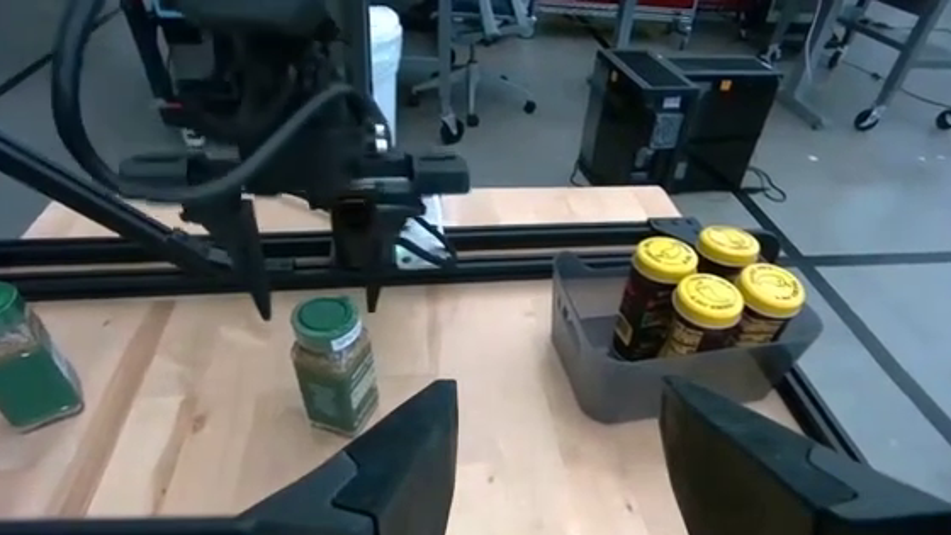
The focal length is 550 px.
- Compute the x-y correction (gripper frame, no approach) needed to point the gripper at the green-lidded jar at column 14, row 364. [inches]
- The in-plane displacement from the gripper axis to the green-lidded jar at column 14, row 364 amounts to 13.4 inches to the left and 4.4 inches down.
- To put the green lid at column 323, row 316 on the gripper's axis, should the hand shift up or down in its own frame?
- In the end effector's frame, pointing straight at the green lid at column 323, row 316 requires the gripper to move down.
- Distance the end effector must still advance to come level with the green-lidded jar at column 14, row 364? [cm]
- 23.5 centimetres along the approach axis.
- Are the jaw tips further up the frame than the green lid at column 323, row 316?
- No.
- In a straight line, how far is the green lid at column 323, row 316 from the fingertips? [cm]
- I estimate 28.9 centimetres.
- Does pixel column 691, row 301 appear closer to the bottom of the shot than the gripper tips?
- No.
